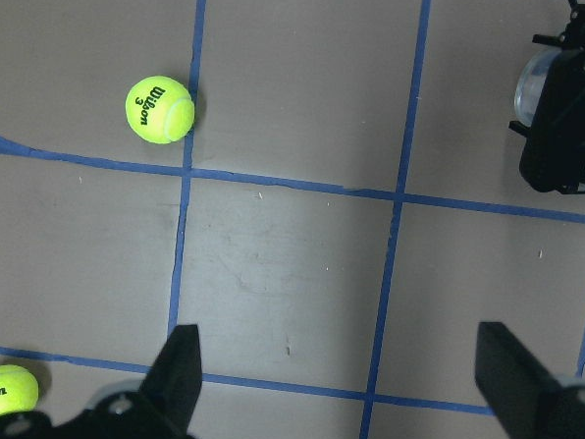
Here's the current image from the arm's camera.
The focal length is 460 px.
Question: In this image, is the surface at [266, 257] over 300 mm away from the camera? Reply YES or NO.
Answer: YES

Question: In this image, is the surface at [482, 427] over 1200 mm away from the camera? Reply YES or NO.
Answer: NO

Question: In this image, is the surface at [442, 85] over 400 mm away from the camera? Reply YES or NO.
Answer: YES

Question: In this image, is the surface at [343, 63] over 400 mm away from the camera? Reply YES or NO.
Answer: YES

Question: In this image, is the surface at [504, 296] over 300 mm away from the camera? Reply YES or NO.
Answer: YES

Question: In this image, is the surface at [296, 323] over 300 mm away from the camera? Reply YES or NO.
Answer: YES

